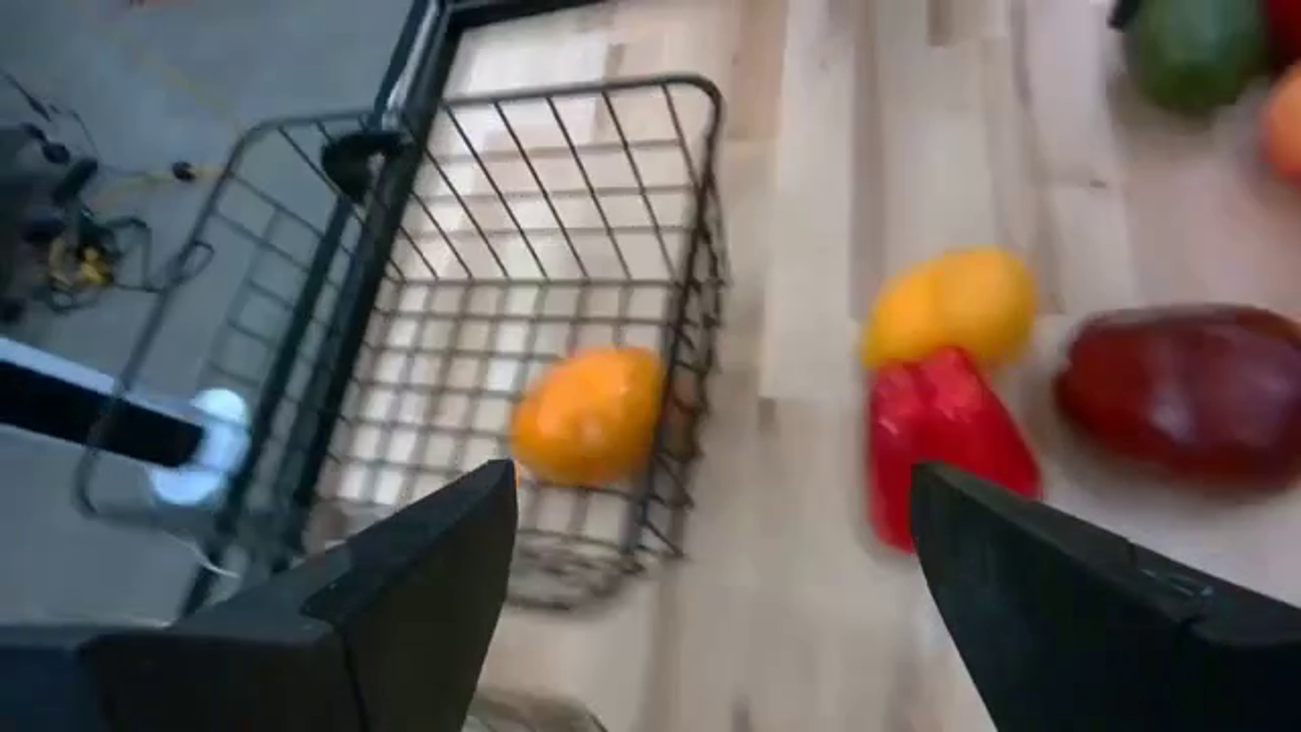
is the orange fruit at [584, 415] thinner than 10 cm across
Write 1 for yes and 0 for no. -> 1
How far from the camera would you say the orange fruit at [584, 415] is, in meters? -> Approx. 0.30 m
